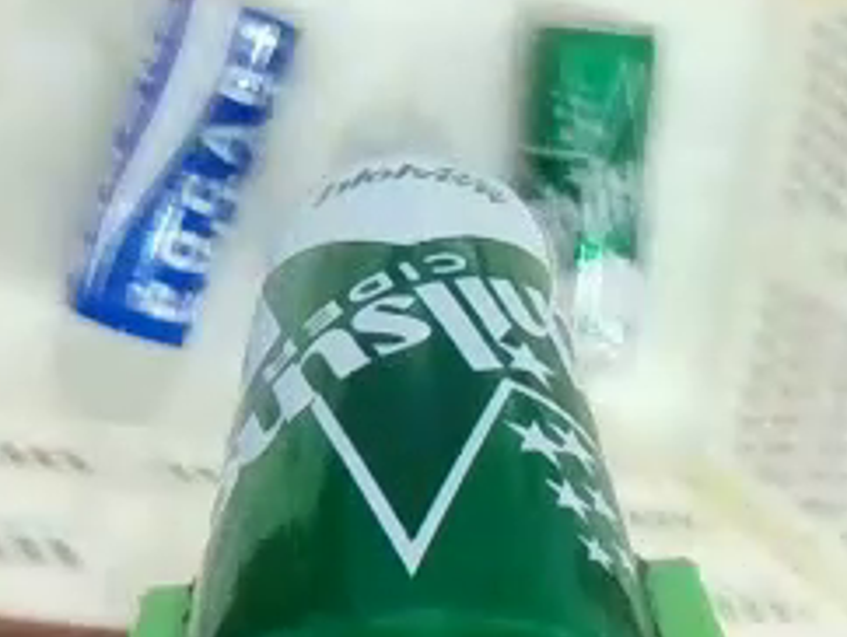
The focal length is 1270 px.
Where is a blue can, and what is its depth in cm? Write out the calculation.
Position in the image: (180, 155)
Edge pixels: (118, 331), (241, 3)
Apparent size = sqrt((241 - 118)**2 + (331 - 3)**2) = 350 px
Actual size ~ 12.5 cm
Distance from the camera = focal length * actual size / apparent size = 1270 * 12.5 / 350 = 45.4 cm
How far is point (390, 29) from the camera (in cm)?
50.0
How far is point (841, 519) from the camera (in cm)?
44.1
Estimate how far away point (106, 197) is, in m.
0.452
